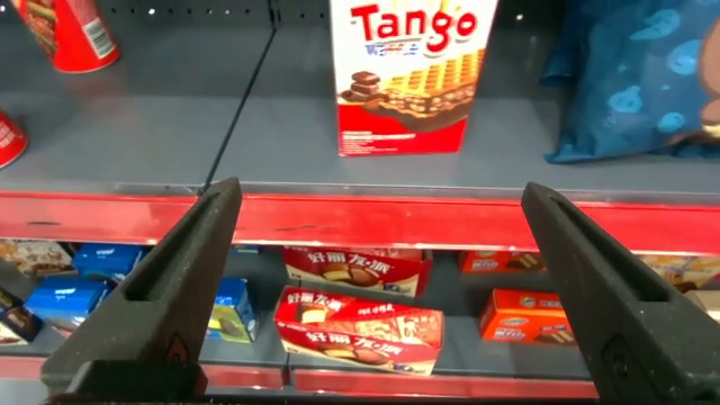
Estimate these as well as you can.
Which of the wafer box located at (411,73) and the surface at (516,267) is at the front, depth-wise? wafer box located at (411,73)
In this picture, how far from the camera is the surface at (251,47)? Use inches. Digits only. 17.5
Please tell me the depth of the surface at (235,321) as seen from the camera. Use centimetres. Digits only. 57.1
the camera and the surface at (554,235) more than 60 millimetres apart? Yes
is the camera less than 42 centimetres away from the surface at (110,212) Yes
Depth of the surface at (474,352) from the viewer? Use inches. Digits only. 24.5
